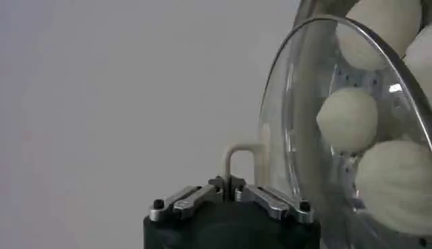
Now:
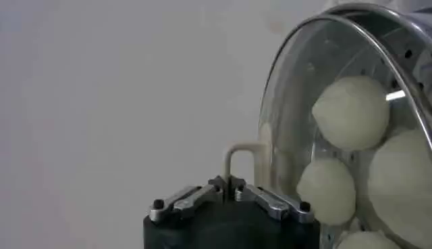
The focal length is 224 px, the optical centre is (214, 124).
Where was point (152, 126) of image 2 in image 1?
[166, 87]
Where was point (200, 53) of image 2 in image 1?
[211, 15]
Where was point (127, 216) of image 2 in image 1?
[143, 175]
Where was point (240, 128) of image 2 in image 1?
[253, 89]
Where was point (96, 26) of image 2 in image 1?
out of view
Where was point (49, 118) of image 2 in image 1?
[65, 82]
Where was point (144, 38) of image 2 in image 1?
[155, 0]
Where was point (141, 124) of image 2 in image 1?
[154, 85]
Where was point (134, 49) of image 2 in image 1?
[146, 11]
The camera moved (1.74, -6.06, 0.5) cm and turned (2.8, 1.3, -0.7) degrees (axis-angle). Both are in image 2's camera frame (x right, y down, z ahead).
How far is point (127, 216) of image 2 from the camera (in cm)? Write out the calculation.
Match in image 1: (143, 175)
Lens distortion: small
Corrected for the turn = (143, 175) rotated by (-2.8, -1.3, 0.7) degrees = (136, 186)
Shift in y = 186 - 216 = -30 px
Pixels from centre = 186 - 124 = 62 px
Depth = (focal length · move down - pixels from centre · move ahead) / shift = (224 · (-6.06) - 62 · 0.5) / (-30) = (-1357.44 - 31) / (-30) = -1388.44 / (-30) = 46.3 cm
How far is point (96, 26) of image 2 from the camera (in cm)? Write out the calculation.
Match in image 1: out of view, so can't triangulate
Depth by eye ≈ 50.0 cm
